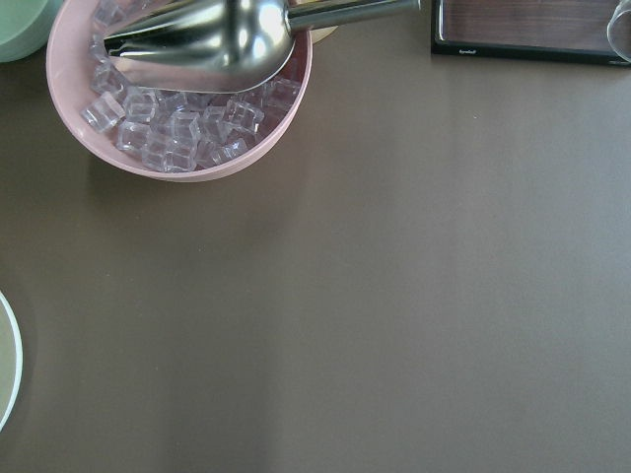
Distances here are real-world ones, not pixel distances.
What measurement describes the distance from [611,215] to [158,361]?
42.8 centimetres

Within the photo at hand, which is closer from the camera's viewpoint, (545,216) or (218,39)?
(218,39)

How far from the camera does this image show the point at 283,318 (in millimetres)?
400

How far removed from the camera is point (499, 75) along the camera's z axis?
17.37 inches

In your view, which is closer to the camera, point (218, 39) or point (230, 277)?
point (218, 39)

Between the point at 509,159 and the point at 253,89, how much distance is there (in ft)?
0.796

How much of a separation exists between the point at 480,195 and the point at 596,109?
5.70 inches

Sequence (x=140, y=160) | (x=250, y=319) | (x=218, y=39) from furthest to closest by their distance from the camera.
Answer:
(x=250, y=319), (x=140, y=160), (x=218, y=39)

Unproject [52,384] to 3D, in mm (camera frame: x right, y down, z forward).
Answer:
(-226, 129, 390)

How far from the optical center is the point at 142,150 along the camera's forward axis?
1.233 ft

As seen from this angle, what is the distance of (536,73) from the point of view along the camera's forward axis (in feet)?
1.449

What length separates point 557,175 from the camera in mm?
424

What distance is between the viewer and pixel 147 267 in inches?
16.06

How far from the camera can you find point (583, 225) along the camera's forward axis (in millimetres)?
416

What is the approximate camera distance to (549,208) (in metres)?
0.418

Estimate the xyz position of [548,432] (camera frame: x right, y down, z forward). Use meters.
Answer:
(0.196, 0.167, 0.385)

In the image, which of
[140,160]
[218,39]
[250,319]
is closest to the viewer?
[218,39]

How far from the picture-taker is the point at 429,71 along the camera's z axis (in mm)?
442

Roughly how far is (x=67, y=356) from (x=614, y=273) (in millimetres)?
489

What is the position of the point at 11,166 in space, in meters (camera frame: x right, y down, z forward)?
(-0.285, -0.064, 0.424)

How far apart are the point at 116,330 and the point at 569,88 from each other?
0.477 metres

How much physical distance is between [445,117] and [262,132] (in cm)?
18.1
